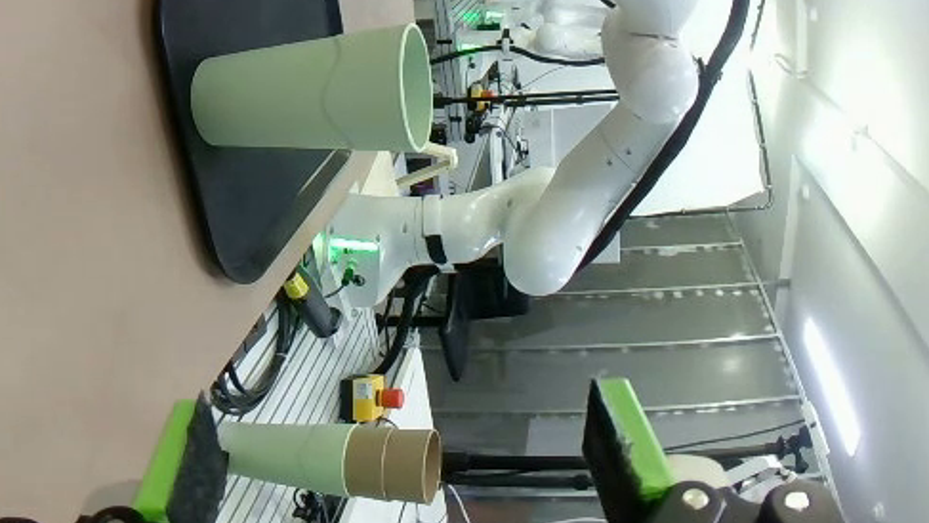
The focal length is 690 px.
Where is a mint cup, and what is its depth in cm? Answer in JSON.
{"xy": [355, 92], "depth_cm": 41.7}
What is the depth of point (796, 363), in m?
3.60
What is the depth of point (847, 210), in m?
2.95
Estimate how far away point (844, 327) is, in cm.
298.3
